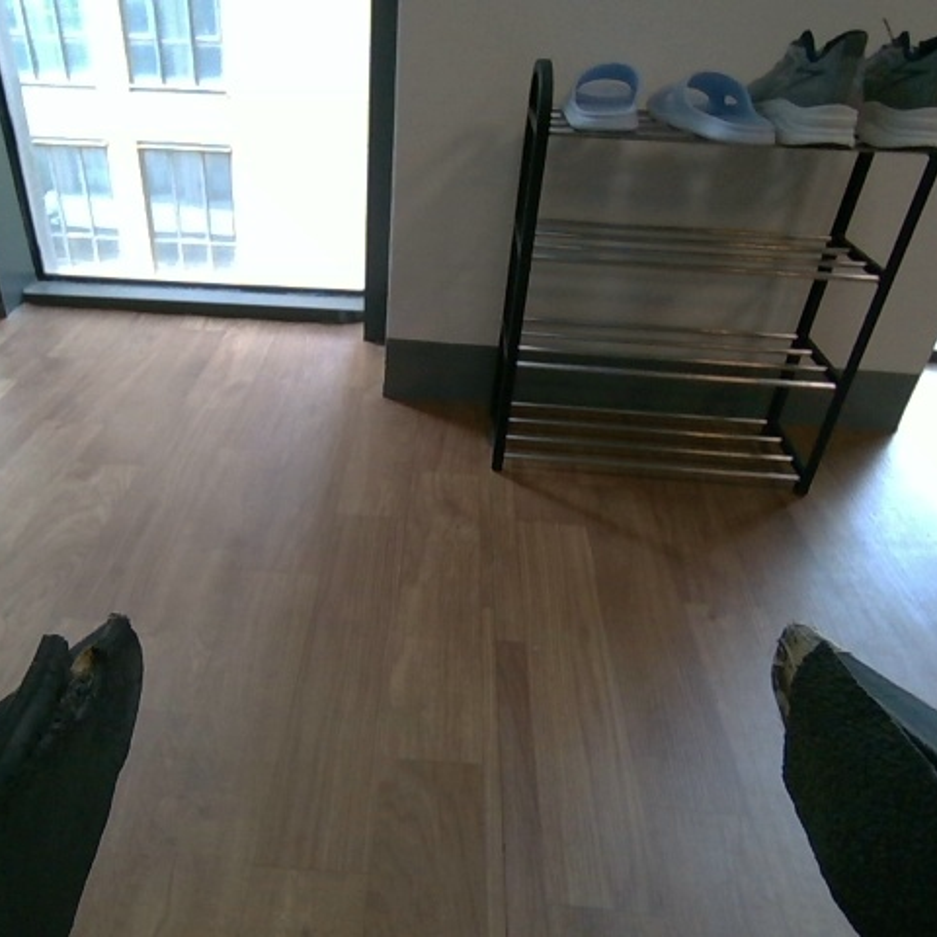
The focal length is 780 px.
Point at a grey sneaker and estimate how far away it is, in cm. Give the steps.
Position in the image: (803, 96)
Opposite edges: (750, 84), (854, 87)
Apparent span = √((854 − 750)² + (87 − 84)²) = 104 px
Physical span ≈ 11.9 cm
Depth = focal length × physical span / apparent span = 780 × 11.9 / 104 = 89.2 cm
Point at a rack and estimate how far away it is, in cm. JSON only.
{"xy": [760, 366], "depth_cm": 120.5}
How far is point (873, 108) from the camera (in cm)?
90.3
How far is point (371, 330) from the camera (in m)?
1.51
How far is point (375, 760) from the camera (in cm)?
70.0
